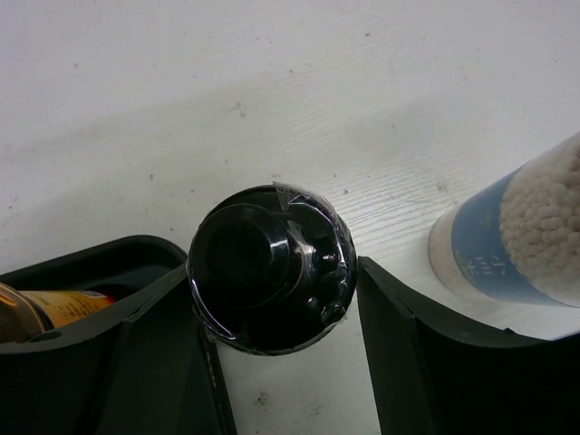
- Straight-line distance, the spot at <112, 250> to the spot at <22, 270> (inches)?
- 2.2 inches
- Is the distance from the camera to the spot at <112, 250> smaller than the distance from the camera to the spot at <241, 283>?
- Nope
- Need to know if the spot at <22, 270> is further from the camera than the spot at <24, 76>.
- Nope
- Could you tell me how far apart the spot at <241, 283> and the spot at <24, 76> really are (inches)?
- 11.0 inches
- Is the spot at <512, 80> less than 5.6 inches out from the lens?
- Nope
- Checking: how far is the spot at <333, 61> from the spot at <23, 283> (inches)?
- 9.8 inches
